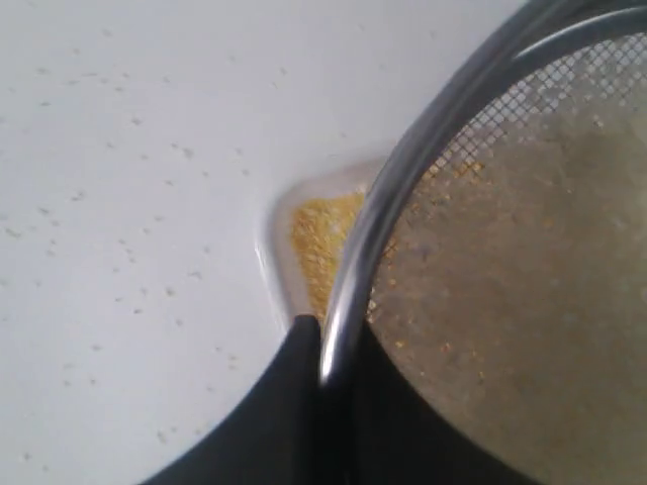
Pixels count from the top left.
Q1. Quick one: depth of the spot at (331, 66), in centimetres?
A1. 22.1cm

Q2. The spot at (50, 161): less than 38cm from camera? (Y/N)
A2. Y

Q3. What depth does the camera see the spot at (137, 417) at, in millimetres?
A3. 213mm

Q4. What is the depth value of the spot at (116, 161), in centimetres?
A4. 21.3cm

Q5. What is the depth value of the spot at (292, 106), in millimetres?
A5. 219mm

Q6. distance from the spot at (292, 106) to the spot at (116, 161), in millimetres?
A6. 79mm

